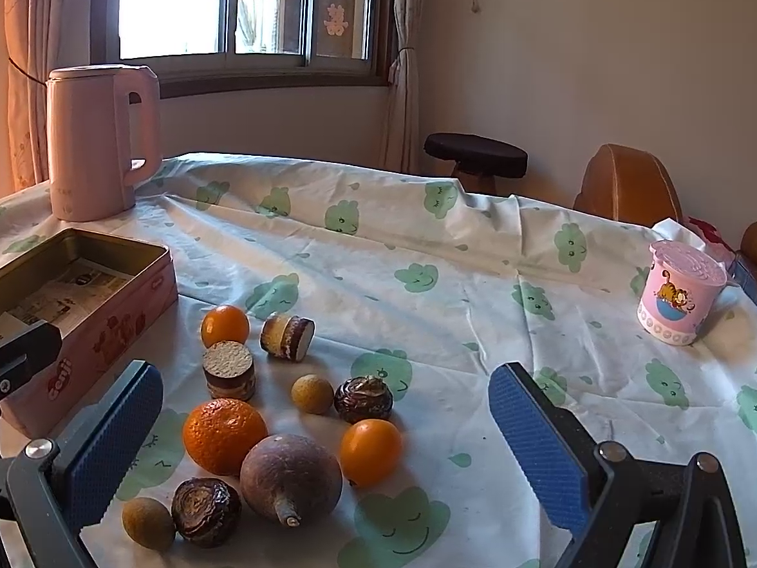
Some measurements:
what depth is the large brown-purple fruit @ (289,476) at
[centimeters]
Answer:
About 15.3 cm from the camera.
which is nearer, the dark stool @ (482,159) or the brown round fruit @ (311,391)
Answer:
The brown round fruit, I think.
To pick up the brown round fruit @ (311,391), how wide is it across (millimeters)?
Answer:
That'd be about 26 mm.
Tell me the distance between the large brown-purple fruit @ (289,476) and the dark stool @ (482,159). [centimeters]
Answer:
Close to 201.4 cm.
